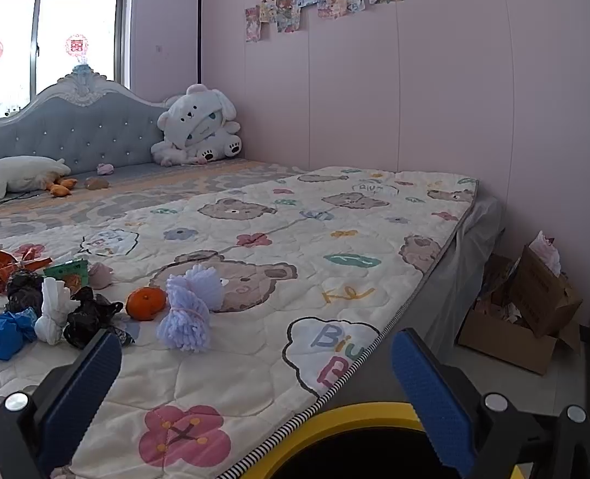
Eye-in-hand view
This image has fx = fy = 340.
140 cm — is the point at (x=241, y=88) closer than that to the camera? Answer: no
